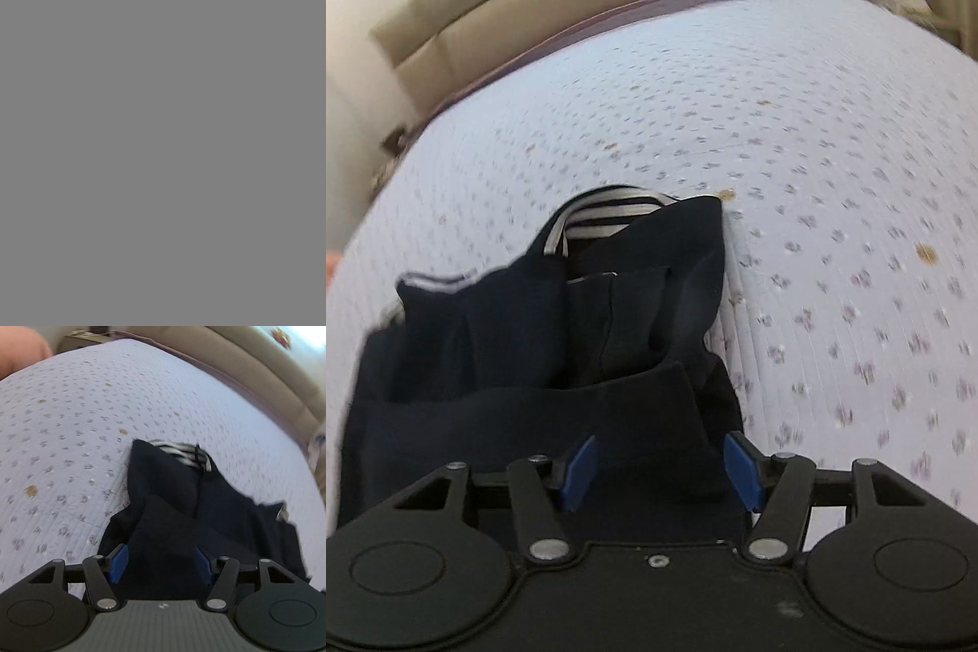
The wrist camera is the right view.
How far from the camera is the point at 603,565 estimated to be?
0.052 meters

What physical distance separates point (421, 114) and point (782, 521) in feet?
6.280

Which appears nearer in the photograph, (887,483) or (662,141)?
(887,483)

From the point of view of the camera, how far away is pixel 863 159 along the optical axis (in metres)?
0.383

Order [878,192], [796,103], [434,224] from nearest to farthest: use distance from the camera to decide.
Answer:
[878,192] < [796,103] < [434,224]

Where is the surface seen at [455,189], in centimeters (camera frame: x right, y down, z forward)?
(-43.5, -30.7, 71.3)

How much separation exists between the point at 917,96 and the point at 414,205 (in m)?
1.090

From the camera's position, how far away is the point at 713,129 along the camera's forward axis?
50.1cm

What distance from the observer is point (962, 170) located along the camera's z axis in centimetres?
32.7

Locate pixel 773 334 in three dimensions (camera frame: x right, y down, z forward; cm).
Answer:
(10.0, 0.6, 29.9)

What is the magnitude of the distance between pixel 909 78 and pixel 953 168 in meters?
0.296

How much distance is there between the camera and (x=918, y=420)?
0.221m

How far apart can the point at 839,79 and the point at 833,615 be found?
2.392ft

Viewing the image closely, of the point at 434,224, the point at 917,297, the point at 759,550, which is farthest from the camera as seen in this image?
the point at 434,224

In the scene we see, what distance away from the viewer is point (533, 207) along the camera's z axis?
21.03 inches

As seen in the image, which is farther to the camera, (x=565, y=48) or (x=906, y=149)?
(x=565, y=48)

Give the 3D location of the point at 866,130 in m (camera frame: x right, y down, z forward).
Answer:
(0.294, -0.279, 0.411)

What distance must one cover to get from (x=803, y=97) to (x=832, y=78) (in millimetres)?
106

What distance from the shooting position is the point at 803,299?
0.997 ft

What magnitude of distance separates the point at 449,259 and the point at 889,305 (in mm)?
617

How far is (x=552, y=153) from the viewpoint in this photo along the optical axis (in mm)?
619

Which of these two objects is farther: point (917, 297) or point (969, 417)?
point (917, 297)

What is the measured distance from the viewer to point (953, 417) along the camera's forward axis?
209 mm
